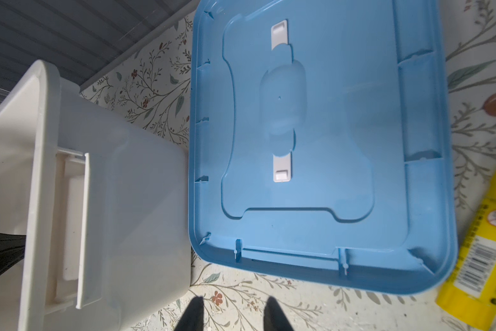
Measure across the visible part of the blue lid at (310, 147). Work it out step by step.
Actual size ≈ 25.2 cm
Edge pixels: (190, 147), (450, 147)
Size in pixels = 450 - 190 = 260 px
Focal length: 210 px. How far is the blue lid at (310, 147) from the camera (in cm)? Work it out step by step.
Distance = focal length · actual size / size in pixels = 210 · 25.2 / 260 = 20.4 cm
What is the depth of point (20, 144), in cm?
31.5
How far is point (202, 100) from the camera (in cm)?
29.3
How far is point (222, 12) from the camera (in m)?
0.285
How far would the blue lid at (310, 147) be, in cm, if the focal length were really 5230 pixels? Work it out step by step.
Distance = focal length · actual size / size in pixels = 5230 · 25.2 / 260 = 506.9 cm
